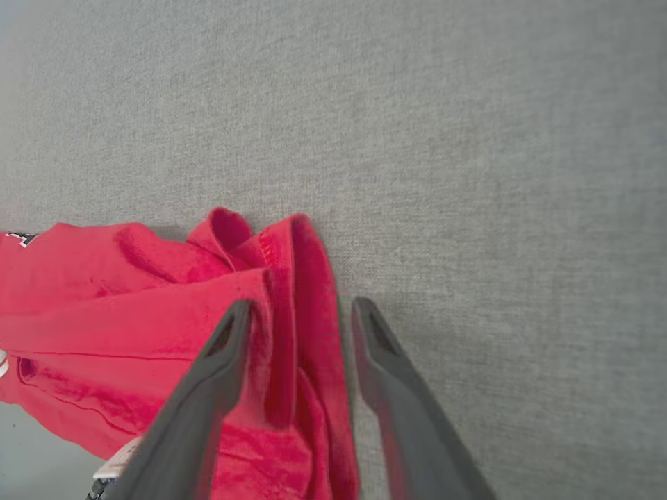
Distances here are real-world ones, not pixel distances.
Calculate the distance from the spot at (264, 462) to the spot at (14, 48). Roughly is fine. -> 0.54 m or so.
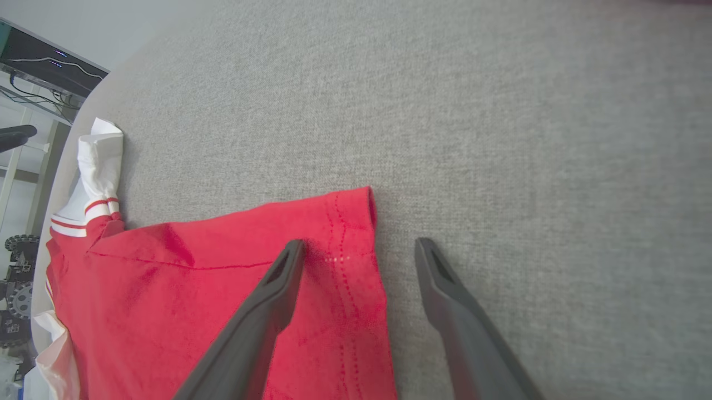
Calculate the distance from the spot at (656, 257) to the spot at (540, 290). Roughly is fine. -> 0.03 m or so.
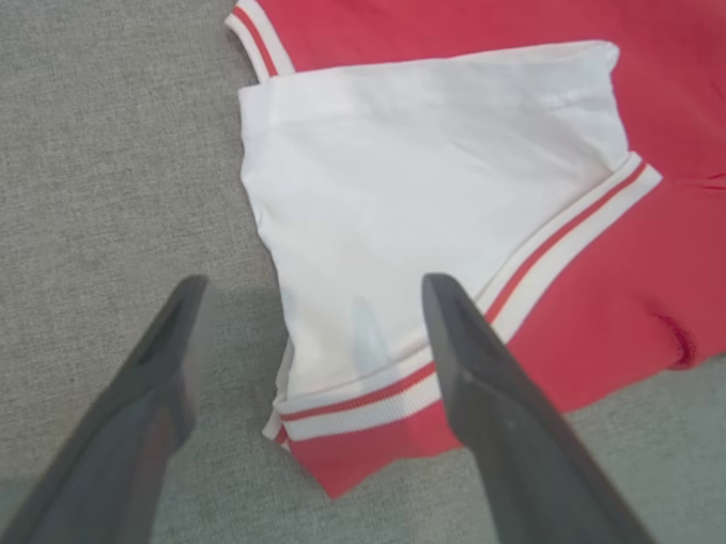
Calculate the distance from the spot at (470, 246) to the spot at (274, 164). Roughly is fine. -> 0.08 m or so.
